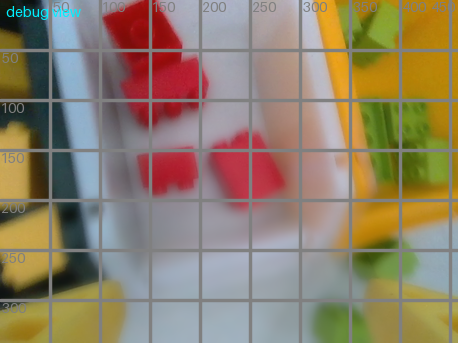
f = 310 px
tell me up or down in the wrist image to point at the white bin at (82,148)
Up.

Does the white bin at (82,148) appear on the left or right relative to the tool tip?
Left.

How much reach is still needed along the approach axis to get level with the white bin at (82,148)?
0.047m.

